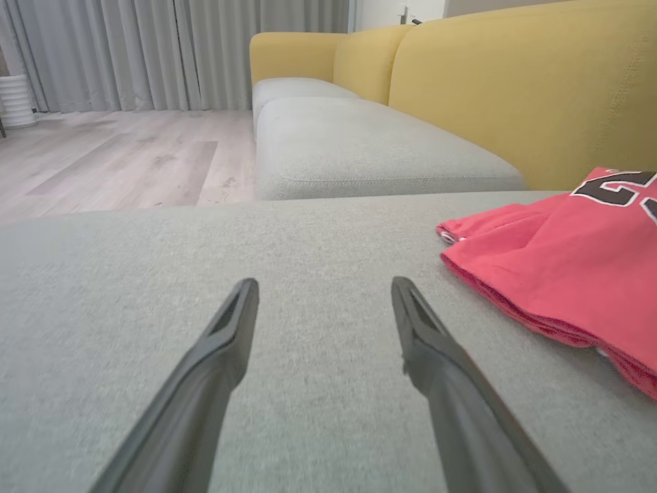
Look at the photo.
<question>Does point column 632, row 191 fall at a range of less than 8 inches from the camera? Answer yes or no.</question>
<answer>No.</answer>
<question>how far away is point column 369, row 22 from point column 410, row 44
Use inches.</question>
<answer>Roughly 63.5 inches in a straight line.</answer>
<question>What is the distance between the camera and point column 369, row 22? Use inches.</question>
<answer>Maybe 104.4 inches.</answer>
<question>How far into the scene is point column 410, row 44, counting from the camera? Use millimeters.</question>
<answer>That's 1350 millimeters.</answer>
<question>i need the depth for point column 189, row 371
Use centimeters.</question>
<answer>Around 6.7 centimeters.</answer>
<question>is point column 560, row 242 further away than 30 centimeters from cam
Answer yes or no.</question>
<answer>No.</answer>
